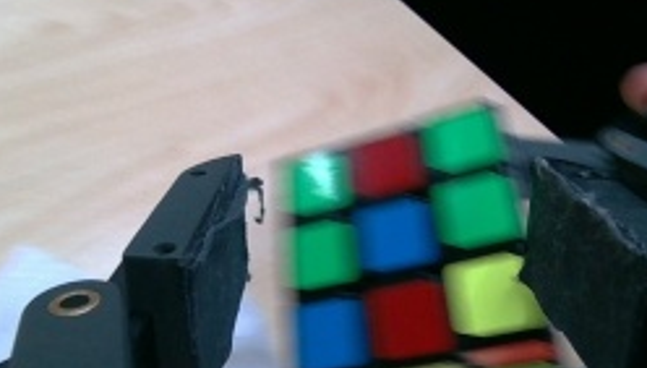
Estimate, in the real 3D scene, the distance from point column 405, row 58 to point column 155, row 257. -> About 16.2 inches.
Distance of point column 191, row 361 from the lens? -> About 2.9 inches.
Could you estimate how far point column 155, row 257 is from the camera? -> About 2.8 inches.
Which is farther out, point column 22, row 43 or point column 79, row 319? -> Point column 22, row 43.
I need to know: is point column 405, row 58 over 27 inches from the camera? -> No.
